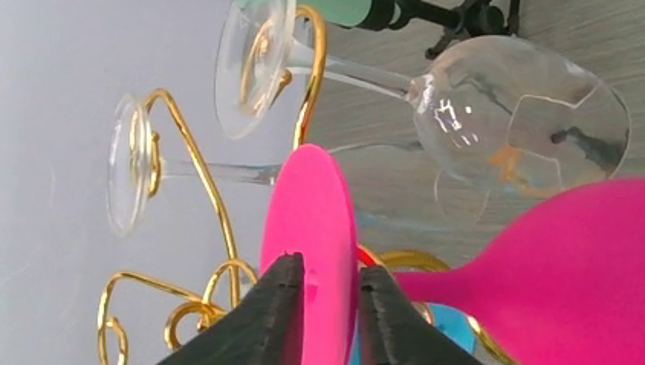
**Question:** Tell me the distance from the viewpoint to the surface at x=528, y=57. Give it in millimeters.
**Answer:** 278 millimeters

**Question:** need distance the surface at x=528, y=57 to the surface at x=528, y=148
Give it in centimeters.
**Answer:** 3.9 centimeters

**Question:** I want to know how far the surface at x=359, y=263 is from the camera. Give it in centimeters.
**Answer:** 14.7 centimeters

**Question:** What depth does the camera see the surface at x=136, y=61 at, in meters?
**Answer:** 0.853 meters

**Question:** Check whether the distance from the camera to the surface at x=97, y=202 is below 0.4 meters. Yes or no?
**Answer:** no

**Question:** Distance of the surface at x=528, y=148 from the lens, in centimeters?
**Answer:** 28.3 centimeters

